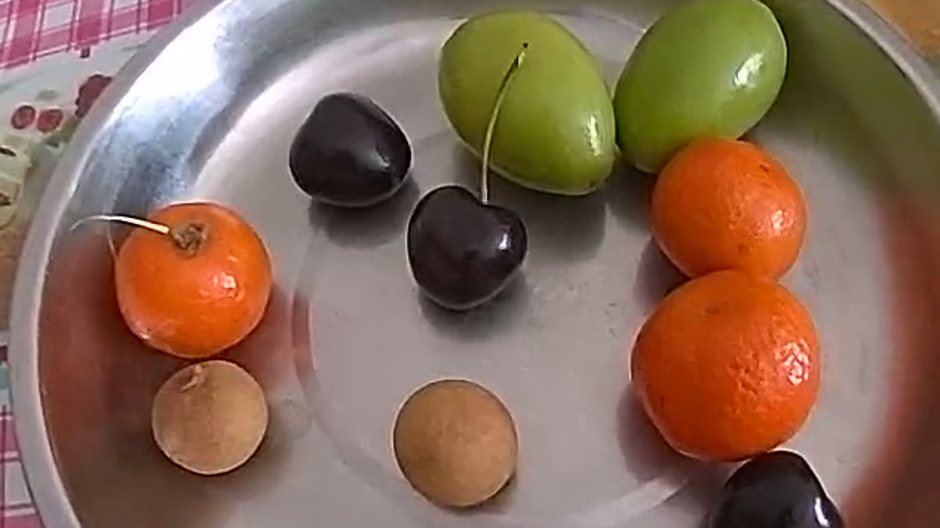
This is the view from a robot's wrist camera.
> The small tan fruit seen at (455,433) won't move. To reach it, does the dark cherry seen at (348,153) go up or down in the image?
down
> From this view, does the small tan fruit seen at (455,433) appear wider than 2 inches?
no
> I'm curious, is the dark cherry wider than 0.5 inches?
yes
